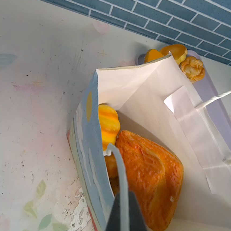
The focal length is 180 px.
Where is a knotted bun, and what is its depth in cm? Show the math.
Location: (194, 68)
Edges: (185, 58), (202, 78)
Size in the image = sqrt((202 - 185)^2 + (78 - 58)^2) = 26 px
Physical size: about 8.3 cm
Distance = focal length * physical size / size in the image = 180 * 8.3 / 26 = 57.5 cm
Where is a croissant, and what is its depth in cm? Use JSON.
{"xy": [147, 178], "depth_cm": 24.8}
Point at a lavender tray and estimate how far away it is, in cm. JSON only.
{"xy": [224, 119], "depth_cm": 61.2}
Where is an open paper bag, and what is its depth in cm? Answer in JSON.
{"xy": [151, 98], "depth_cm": 27.3}
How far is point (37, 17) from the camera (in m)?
0.505
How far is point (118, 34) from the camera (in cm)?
58.5
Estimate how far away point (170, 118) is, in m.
0.256
